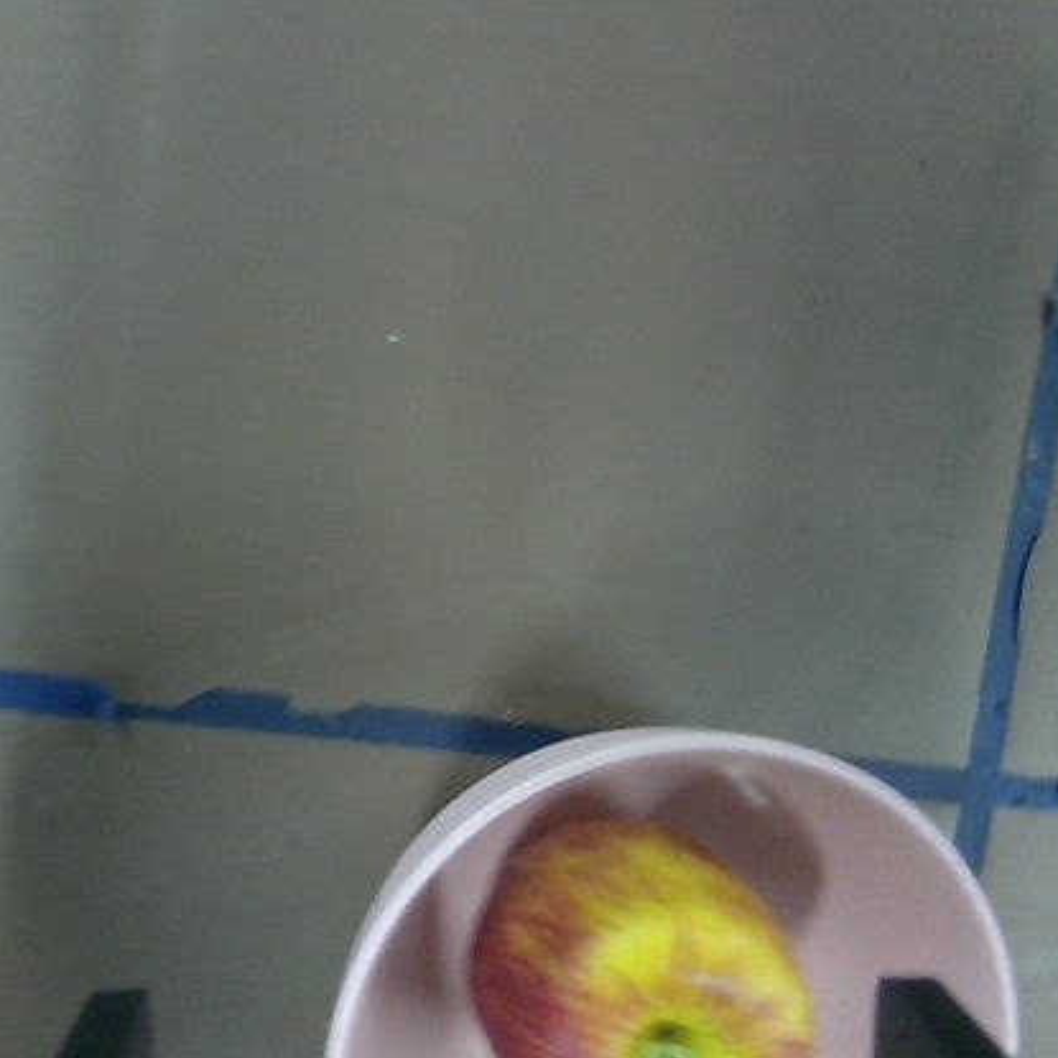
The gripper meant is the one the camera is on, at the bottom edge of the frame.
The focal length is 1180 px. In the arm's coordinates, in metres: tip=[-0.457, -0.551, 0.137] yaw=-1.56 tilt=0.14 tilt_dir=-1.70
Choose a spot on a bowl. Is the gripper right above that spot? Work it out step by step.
Bowl: pixel (873, 896)
Going straight down, the gripper lands at: (427, 844)
Error right in the picture ~ 0.109 m
Error up in the picture ~ -0.027 m
Picture right, in the arm's axes = (cos(yaw), sin(yaw)) = (cos(-1.56), sin(-1.56)) = (0.011, -1.000)
Picture up, in the arm's axes = (-sin(yaw), cos(yaw)) = (1.000, 0.011)
Move = error right * picture right + error up * picture up = 0.109 * (0.011, -1.000) + (-0.027) * (1.000, 0.011) = (-0.026, -0.109) m
Target = tip + move = (-0.457, -0.551) + (-0.026, -0.109) = (-0.483, -0.660) m
Length of the move = sqrt((-0.026)**2 + (-0.109)**2) = 0.112 m
Lined up (within 0.02 m)? 0.112 >= 0.02, so no
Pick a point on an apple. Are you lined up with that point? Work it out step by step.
Apple: pixel (641, 990)
Going straight down, the gripper lands at: (427, 844)
Error right in the picture ~ 0.044 m
Error up in the picture ~ -0.033 m
Picture right, in the arm's axes = (cos(yaw), sin(yaw)) = (cos(-1.56), sin(-1.56)) = (0.011, -1.000)
Picture up, in the arm's axes = (-sin(yaw), cos(yaw)) = (1.000, 0.011)
Move = error right * picture right + error up * picture up = 0.044 * (0.011, -1.000) + (-0.033) * (1.000, 0.011) = (-0.033, -0.044) m
Target = tip + move = (-0.457, -0.551) + (-0.033, -0.044) = (-0.490, -0.595) m
Length of the move = sqrt((-0.033)**2 + (-0.044)**2) = 0.055 m
Lined up (within 0.02 m)? 0.055 >= 0.02, so no
